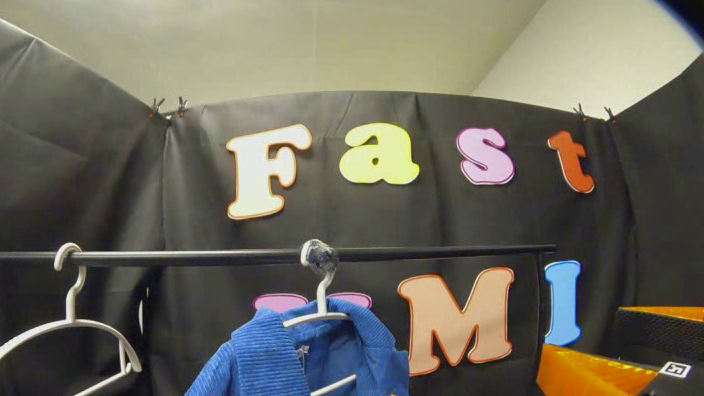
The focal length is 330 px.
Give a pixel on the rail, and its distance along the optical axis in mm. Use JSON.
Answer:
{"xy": [260, 257], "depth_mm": 295}

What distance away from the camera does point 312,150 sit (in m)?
0.899

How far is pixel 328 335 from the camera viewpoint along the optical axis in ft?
1.109

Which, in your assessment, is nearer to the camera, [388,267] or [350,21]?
[388,267]

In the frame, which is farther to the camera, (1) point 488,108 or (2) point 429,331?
(1) point 488,108

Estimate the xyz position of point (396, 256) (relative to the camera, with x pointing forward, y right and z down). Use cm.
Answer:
(36.0, 5.2, 7.5)

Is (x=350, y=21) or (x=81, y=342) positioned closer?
(x=81, y=342)

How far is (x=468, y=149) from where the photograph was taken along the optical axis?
3.124 feet

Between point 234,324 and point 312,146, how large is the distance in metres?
0.596

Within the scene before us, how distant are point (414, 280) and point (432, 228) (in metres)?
0.174

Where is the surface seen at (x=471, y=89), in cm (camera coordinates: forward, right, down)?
(236.4, 99.2, -103.3)

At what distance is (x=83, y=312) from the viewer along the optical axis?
48.7 centimetres

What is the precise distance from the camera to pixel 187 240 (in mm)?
796

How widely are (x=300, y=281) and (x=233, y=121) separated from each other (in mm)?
611

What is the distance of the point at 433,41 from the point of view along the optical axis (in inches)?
73.72

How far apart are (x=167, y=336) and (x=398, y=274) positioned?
65.1 cm

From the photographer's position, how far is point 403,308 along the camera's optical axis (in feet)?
2.366

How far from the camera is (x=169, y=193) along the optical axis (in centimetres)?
85.9
